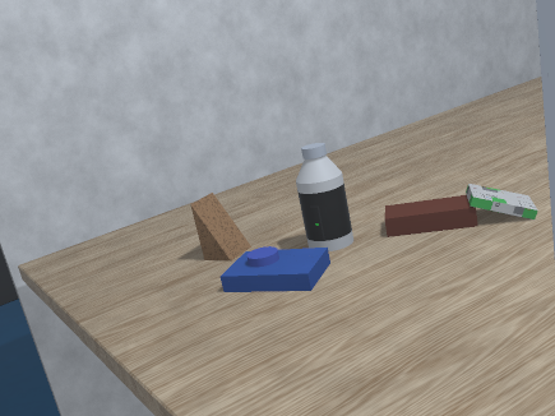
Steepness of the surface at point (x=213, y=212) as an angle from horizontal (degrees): 60 degrees
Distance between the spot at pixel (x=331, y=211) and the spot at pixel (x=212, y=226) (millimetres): 168 mm
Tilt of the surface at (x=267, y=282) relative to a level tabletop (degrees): 90 degrees
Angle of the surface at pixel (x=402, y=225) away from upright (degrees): 0 degrees
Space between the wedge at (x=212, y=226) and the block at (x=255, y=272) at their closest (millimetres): 41 mm
